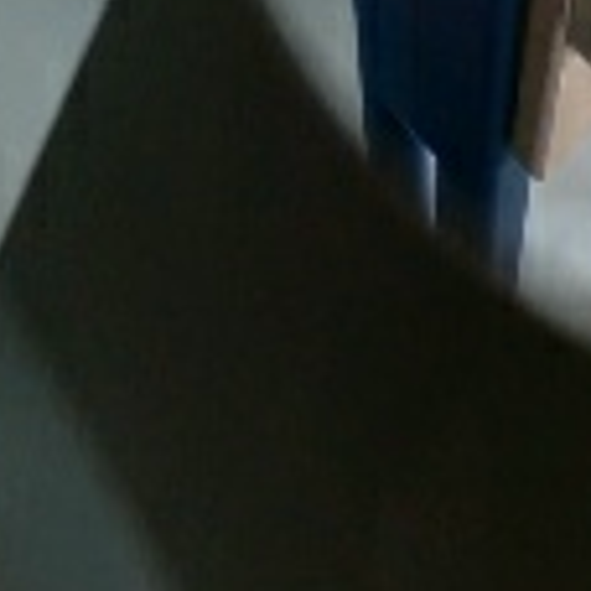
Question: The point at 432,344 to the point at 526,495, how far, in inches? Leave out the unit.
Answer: 0.7

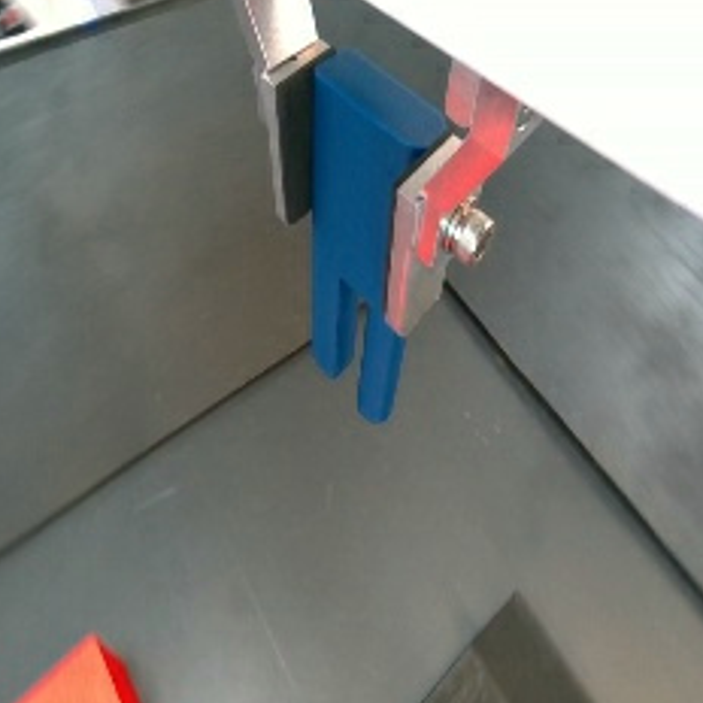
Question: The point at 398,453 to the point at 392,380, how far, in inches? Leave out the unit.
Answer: 7.7

